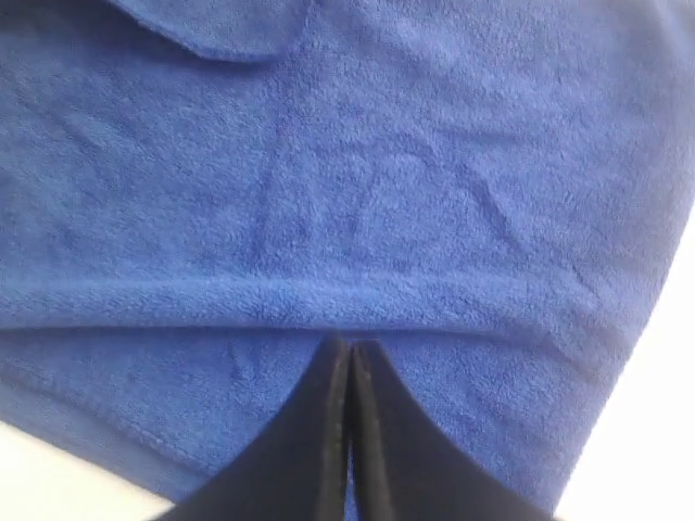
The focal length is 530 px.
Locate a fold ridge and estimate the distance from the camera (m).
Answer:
(350,303), 0.212 m

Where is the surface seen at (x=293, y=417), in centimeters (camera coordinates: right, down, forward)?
(-0.8, 2.8, 8.3)

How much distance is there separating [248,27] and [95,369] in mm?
155

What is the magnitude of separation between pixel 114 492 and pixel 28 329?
2.80 inches

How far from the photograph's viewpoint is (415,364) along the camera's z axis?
0.23 meters

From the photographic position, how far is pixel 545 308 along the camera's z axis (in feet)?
0.75

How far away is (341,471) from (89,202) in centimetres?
18.4

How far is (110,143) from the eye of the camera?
0.730 feet

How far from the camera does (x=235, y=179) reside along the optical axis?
0.23 metres

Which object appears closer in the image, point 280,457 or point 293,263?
point 280,457

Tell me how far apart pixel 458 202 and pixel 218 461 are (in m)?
0.15

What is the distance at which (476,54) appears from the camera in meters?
0.25

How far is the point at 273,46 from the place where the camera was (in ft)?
0.78

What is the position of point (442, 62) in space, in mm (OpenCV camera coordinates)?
(44, -81, 248)

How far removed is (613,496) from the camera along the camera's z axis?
9.03 inches

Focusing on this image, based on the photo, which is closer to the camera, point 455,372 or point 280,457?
point 280,457

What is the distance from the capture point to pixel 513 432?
22.5cm
